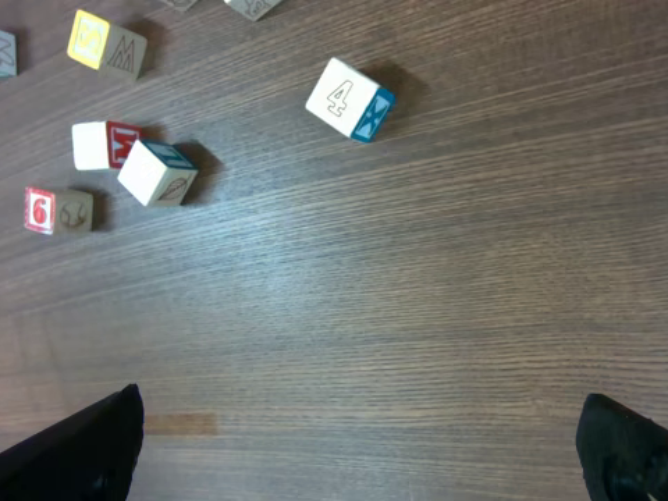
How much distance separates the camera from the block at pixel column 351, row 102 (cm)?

22.7cm

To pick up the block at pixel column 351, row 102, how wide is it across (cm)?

3.9cm

